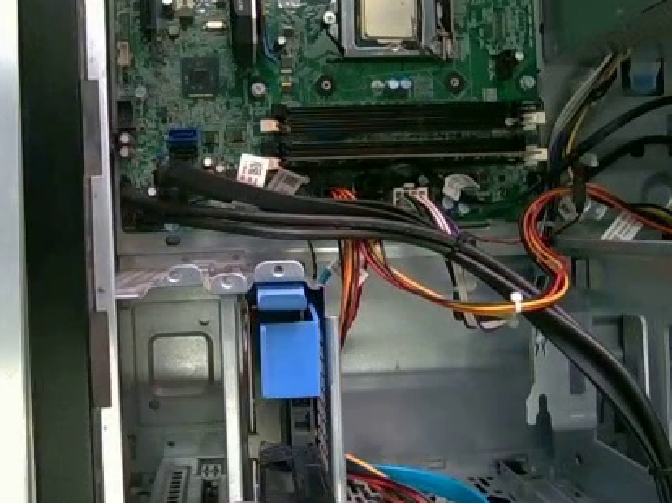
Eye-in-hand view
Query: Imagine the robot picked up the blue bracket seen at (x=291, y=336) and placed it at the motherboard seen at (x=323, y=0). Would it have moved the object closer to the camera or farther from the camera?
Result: farther
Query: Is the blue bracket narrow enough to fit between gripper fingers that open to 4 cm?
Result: yes
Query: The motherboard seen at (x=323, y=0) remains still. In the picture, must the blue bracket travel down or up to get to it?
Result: up
